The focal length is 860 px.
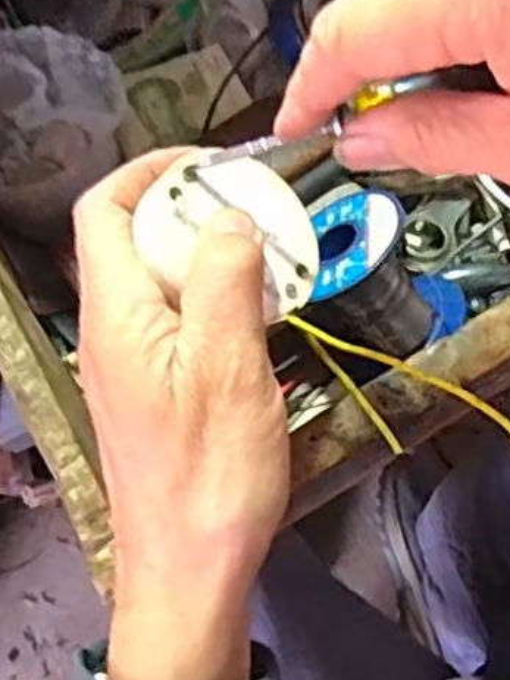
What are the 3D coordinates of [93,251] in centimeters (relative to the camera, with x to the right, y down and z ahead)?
(-5.1, -2.8, 27.0)

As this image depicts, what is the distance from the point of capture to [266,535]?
254 mm

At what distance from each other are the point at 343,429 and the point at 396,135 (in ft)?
0.42

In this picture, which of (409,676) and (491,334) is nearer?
(491,334)

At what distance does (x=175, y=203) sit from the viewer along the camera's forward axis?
0.894 ft

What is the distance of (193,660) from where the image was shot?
25.1 centimetres

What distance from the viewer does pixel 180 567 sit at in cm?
25.3

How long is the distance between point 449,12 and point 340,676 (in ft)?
1.32

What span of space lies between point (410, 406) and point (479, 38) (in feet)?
0.54

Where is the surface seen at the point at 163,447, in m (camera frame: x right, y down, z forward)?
(-0.026, 0.030, 0.249)

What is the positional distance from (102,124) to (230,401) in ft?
0.69

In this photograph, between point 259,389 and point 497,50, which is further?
point 259,389

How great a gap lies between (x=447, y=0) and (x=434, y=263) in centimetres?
25.7

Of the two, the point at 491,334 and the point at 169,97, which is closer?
the point at 491,334

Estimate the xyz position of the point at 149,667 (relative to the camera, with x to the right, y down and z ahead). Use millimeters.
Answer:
(-30, 93, 252)

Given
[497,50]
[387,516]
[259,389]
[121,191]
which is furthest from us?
[387,516]

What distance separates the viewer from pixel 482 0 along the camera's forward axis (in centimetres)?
17.8

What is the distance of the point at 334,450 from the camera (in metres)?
0.32

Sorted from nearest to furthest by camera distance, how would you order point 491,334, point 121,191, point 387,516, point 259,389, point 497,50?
point 497,50
point 259,389
point 121,191
point 491,334
point 387,516

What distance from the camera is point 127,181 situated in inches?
11.21

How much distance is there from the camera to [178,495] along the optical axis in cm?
25.0

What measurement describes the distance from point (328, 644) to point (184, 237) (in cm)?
31.3

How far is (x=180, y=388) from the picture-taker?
249mm
